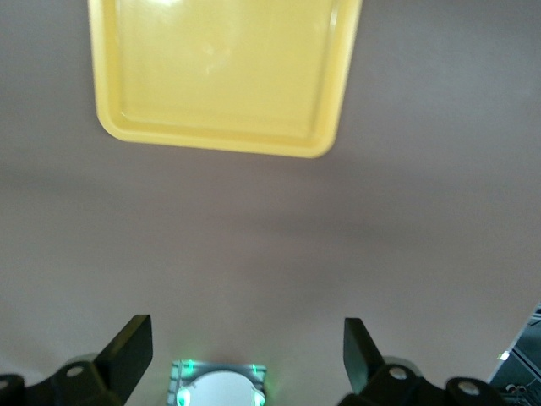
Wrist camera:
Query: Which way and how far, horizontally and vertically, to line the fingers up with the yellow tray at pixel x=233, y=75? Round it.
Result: left: 4 cm, up: 21 cm
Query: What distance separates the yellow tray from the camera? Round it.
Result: around 47 cm
